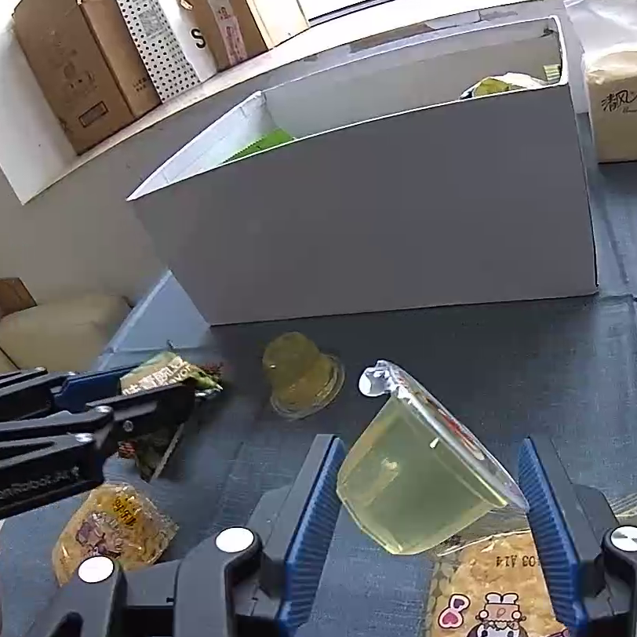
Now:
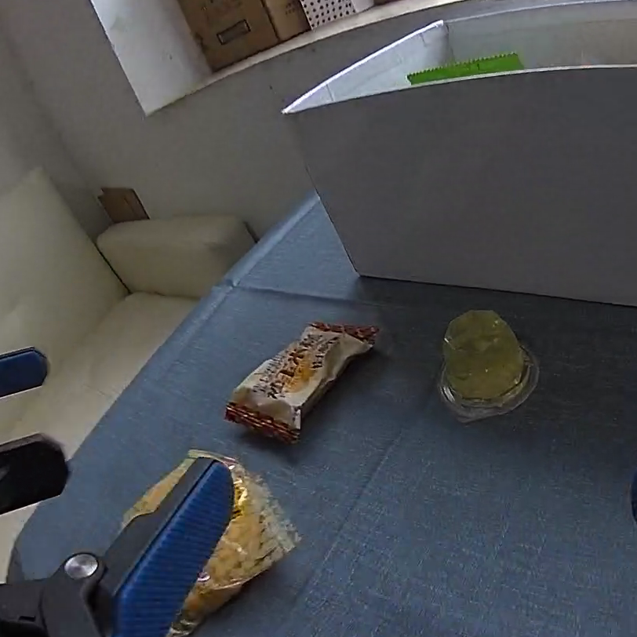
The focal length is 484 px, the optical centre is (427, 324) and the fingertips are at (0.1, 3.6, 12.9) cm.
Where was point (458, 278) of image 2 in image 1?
[287, 313]
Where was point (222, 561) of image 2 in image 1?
[127, 558]
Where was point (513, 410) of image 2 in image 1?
[327, 406]
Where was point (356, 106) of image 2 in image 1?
[186, 186]
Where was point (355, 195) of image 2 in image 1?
[197, 261]
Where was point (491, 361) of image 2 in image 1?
[303, 371]
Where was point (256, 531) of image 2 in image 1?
[148, 531]
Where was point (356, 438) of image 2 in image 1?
[214, 451]
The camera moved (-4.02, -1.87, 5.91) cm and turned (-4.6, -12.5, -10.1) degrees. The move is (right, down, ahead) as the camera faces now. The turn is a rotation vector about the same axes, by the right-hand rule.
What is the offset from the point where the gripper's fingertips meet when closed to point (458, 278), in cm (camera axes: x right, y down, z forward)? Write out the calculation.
In image 1: (287, 313)
Lens distortion: too large to triangulate
Depth: about 27.4 cm
Right of the camera = (x - centre x) * depth / focal length = (458 - 427) * 27.4 / 484 = 1.8 cm
Down from the camera = (y - centre y) * depth / focal length = (278 - 324) * 27.4 / 484 = -2.6 cm
From the fingertips = (right, down, depth) - fingertips = (1.8, -2.6, 27.4) - (0.1, 3.6, 12.9) = (1.7, -6.2, 14.5) cm
Between the fingers? no
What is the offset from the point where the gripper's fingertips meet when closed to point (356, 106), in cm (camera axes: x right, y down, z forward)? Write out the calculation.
In image 1: (186, 186)
Lens distortion: too large to triangulate
Depth: about 21.6 cm
Right of the camera: about -3.4 cm
Down from the camera: about -10.6 cm
From the fingertips = (right, down, depth) - fingertips = (-3.4, -10.6, 21.6) - (0.1, 3.6, 12.9) = (-3.5, -14.2, 8.7) cm
Between the fingers? no
